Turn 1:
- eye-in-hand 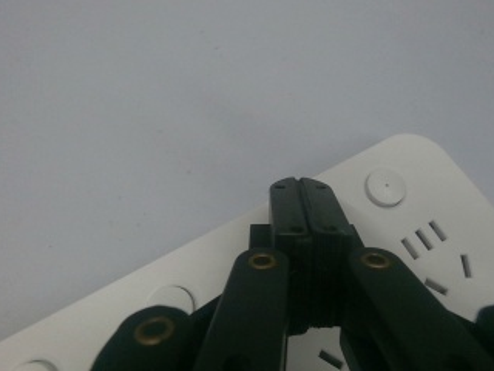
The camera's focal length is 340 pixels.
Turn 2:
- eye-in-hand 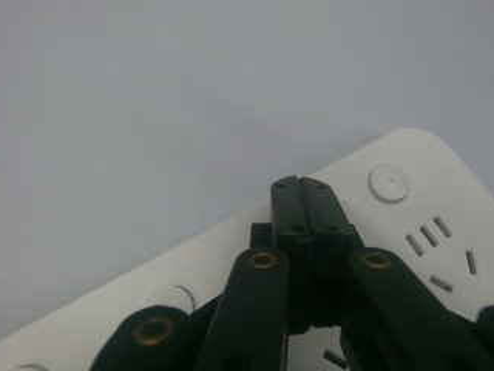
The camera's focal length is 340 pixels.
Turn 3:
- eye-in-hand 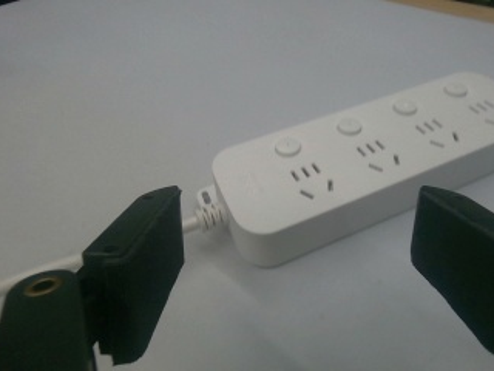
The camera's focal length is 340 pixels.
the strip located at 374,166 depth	18 cm
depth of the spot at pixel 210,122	27 cm
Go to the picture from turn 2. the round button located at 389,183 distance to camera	12 cm
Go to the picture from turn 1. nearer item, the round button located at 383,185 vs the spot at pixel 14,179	the round button located at 383,185
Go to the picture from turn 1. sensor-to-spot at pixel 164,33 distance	19 cm
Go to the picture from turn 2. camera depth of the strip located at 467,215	12 cm
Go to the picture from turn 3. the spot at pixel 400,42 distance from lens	33 cm
